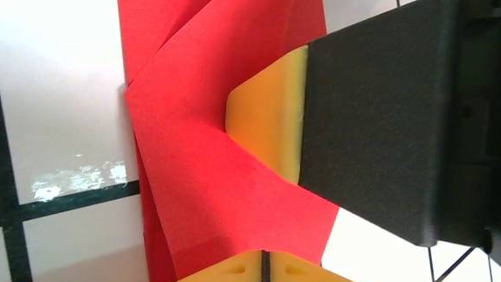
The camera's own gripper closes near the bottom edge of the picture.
pointing at the red paper at x=223, y=205: required horizontal and vertical move
left 0.6 inches, then up 0.1 inches
